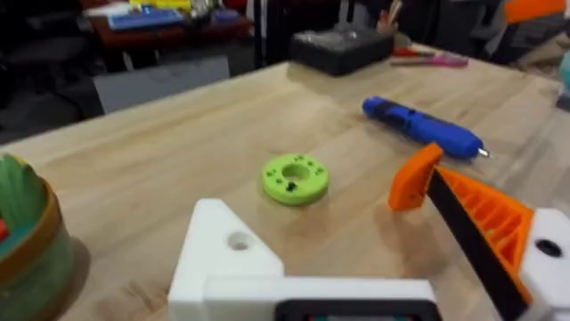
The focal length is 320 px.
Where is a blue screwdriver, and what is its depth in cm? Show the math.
Location: (428, 129)
Edge pixels: (363, 101), (489, 155)
Size in pixels = √((489 − 363)² + (155 − 101)²) = 137 px
Physical size ≈ 21.6 cm
Distance from the camera = focal length × physical size / size in pixels = 320 × 21.6 / 137 = 50.5 cm
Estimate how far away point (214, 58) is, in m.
1.593
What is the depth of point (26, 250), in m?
0.237
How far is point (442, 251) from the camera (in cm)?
35.8
